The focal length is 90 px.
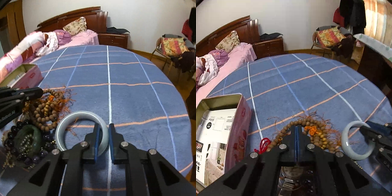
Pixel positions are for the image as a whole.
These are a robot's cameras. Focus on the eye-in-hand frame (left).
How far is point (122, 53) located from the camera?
284mm

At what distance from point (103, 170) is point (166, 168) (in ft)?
0.237

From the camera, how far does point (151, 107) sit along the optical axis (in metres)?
0.134

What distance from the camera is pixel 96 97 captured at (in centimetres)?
16.6

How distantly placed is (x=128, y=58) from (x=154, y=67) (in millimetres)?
85

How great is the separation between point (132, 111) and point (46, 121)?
13.6cm

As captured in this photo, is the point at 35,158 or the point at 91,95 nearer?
the point at 35,158

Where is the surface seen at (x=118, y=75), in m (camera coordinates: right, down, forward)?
(0.048, -0.052, 0.204)

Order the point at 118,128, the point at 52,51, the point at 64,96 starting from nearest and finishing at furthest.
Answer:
the point at 118,128 < the point at 64,96 < the point at 52,51

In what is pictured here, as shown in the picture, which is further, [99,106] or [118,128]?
[99,106]

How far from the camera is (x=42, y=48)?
81.9 cm

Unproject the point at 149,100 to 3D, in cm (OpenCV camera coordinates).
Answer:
(9.0, 0.3, 14.5)

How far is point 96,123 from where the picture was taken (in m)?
0.118

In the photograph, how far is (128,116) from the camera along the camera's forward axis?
13.2cm

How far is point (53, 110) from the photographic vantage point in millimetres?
142

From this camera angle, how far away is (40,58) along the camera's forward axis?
0.342 meters

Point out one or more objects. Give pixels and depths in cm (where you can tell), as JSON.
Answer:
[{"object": "blue checked cloth", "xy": [128, 96], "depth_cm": 15.9}, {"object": "pale jade bangle", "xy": [82, 114]}]

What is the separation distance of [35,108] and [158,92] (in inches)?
9.11
